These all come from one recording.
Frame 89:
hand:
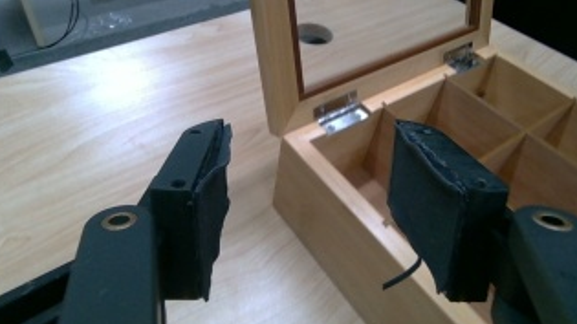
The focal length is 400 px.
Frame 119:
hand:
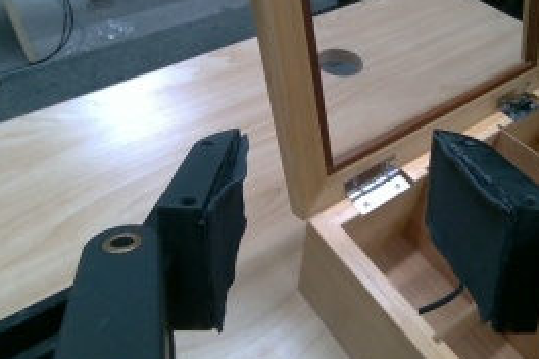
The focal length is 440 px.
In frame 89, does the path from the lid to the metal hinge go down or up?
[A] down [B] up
[A]
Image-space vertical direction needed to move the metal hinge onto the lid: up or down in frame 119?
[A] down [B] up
[B]
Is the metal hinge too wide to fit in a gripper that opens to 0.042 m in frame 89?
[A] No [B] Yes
[A]
